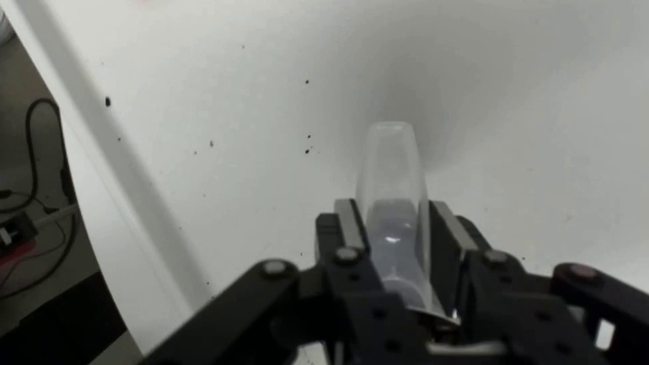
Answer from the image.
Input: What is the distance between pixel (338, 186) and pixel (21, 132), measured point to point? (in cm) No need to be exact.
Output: 118 cm
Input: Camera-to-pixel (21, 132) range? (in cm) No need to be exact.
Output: 122 cm
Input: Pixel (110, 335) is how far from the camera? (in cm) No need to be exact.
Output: 56 cm
